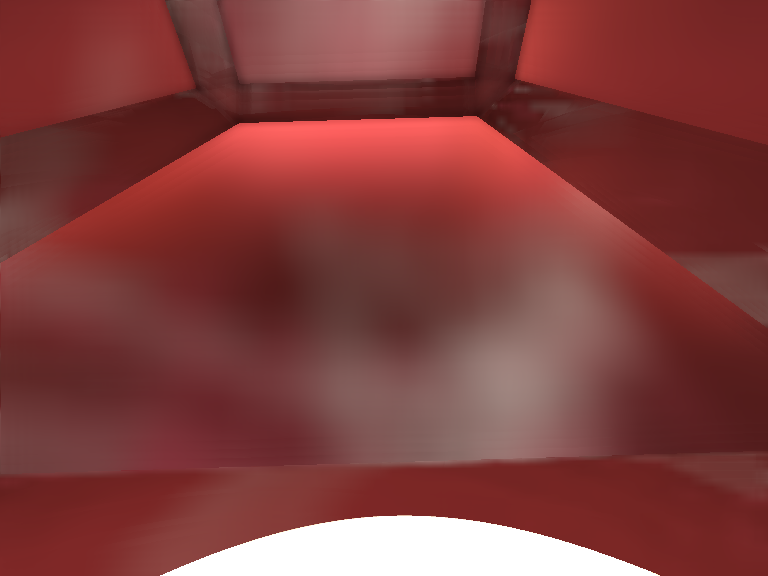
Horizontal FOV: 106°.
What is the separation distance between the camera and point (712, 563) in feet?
0.040

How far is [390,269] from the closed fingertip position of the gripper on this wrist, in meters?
0.092

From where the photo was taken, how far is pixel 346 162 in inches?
2.98

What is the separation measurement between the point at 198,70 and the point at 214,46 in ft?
0.036

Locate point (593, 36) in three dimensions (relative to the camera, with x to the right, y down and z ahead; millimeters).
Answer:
(50, -60, 69)

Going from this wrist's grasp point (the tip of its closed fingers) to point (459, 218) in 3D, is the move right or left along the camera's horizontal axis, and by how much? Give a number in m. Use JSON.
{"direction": "right", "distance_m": 0.021}

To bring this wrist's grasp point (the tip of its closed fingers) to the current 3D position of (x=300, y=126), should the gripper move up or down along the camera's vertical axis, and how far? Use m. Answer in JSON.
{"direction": "up", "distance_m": 0.065}

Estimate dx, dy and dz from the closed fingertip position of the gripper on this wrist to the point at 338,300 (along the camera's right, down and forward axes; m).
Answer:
(0.002, -0.002, -0.096)

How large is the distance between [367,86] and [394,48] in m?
0.016

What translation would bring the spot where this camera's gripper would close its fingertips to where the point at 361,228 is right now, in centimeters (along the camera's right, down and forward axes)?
(0.4, -1.4, -8.3)

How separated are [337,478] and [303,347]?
0.043ft

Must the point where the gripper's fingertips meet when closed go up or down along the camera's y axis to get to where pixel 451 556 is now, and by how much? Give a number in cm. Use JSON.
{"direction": "down", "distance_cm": 3.6}

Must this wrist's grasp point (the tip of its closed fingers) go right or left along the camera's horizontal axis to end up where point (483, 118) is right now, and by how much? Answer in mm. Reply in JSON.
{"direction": "right", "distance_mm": 46}

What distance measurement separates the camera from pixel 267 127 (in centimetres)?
11.0

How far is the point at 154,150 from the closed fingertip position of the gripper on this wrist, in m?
0.086

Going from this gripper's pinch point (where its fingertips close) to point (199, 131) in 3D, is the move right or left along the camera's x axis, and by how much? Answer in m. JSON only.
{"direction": "left", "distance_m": 0.053}

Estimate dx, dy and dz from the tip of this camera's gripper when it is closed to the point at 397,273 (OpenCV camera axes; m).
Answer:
(0.010, -0.006, -0.092)

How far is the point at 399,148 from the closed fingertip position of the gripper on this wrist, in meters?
0.065

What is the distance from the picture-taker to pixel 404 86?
0.119 metres

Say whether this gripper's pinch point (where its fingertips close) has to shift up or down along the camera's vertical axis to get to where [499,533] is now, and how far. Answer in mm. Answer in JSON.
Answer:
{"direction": "down", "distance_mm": 34}
